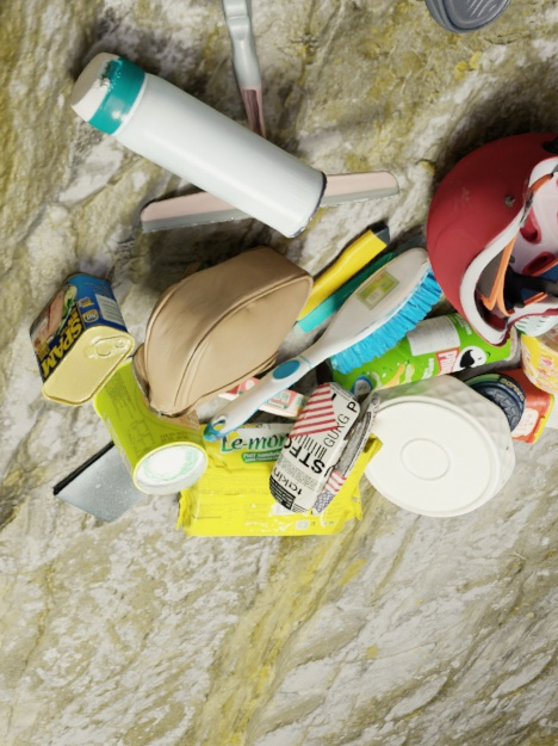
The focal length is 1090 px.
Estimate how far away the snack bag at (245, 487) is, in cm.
132.4
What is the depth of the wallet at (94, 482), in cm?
128.1
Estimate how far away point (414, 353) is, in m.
1.243
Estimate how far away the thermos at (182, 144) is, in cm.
94.0
